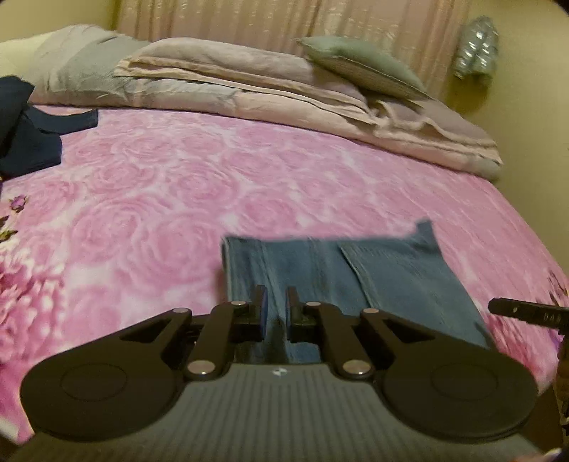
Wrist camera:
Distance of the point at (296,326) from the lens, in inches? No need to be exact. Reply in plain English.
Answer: From the lens, the point at (296,326) is about 4 in away.
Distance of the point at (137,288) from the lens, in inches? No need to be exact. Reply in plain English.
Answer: From the lens, the point at (137,288) is about 9 in away.
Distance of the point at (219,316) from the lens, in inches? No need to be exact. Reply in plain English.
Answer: From the lens, the point at (219,316) is about 4 in away.
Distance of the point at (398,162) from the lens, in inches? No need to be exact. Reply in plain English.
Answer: From the lens, the point at (398,162) is about 28 in away.
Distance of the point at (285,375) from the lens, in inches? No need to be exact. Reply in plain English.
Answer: From the lens, the point at (285,375) is about 2 in away.
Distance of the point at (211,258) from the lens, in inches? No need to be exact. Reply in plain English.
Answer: From the lens, the point at (211,258) is about 11 in away.
